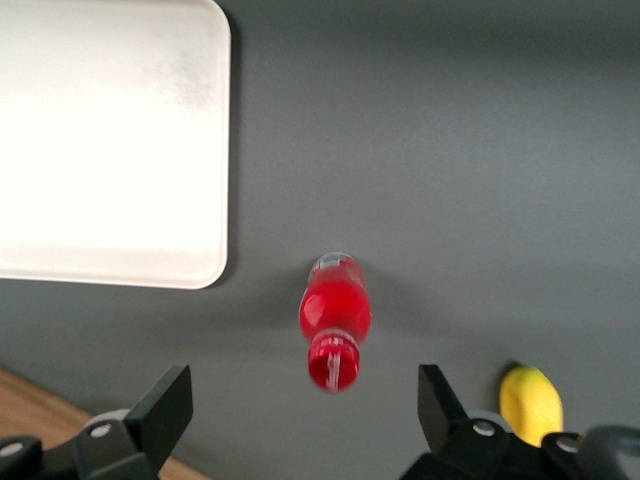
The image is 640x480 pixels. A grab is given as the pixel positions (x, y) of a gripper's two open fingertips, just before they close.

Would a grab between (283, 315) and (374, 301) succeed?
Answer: No

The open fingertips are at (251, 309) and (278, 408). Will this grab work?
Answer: No

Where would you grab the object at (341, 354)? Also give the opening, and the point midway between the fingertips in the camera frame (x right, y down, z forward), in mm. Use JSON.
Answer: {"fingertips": [[277, 352], [382, 315]], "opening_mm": 67, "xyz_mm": [3, 56, 229]}

